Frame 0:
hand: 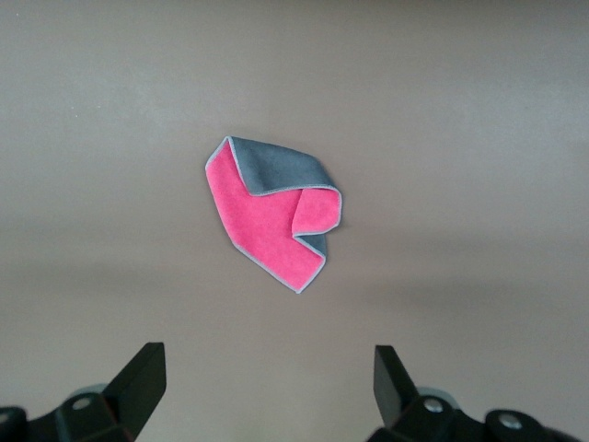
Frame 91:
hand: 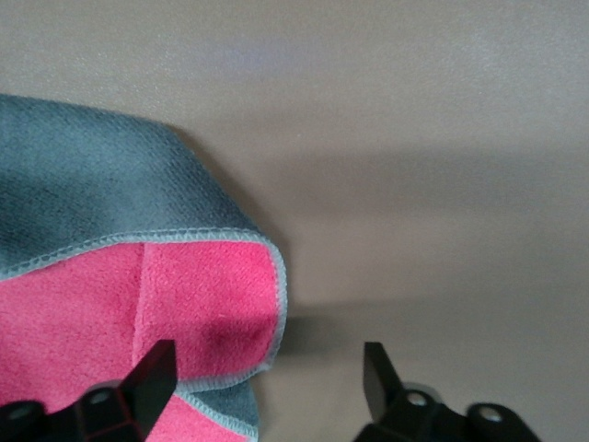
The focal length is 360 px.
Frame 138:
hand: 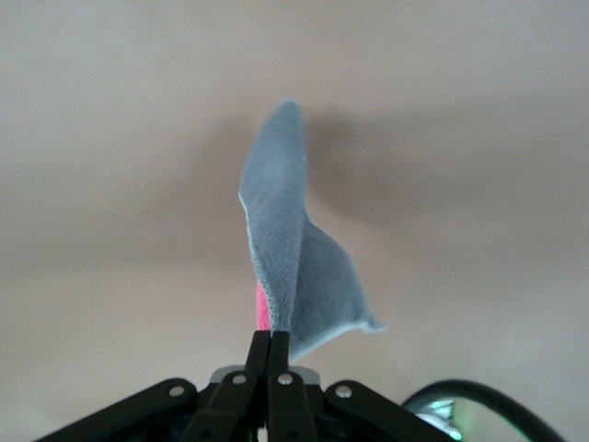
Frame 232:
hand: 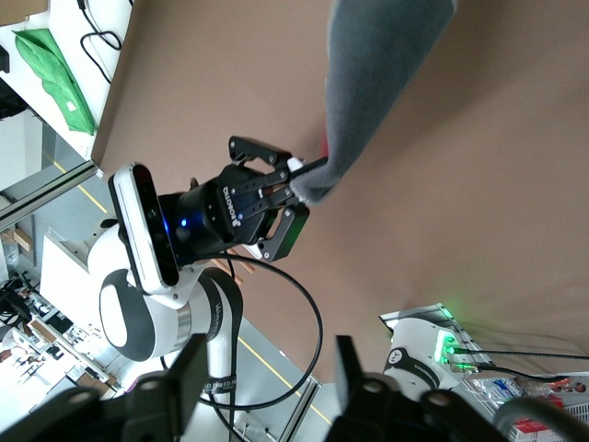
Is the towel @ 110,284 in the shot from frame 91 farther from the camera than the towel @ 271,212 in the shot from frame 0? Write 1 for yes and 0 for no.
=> 0
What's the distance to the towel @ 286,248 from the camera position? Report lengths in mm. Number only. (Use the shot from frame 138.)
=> 188
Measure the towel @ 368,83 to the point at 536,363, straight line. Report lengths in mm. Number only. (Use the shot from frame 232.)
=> 824
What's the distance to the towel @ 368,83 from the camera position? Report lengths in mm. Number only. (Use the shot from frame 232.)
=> 298
